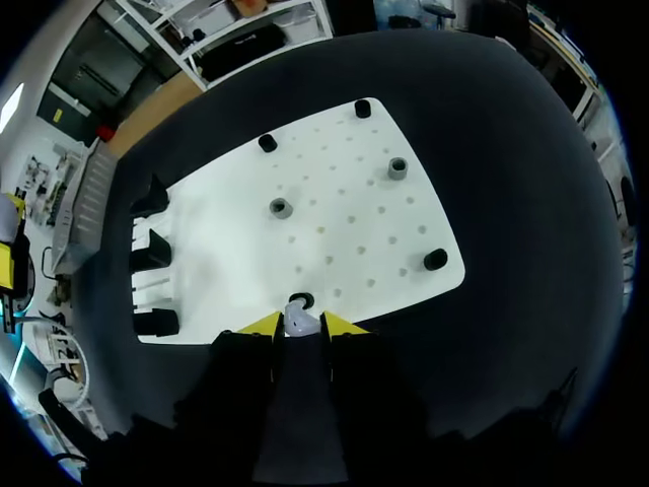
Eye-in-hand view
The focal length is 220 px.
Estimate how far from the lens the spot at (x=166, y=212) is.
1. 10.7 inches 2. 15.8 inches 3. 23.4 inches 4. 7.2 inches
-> 4. 7.2 inches
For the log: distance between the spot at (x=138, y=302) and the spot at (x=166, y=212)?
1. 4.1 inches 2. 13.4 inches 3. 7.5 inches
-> 1. 4.1 inches
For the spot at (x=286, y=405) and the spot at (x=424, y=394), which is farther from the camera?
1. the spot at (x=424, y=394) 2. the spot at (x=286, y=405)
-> 2. the spot at (x=286, y=405)
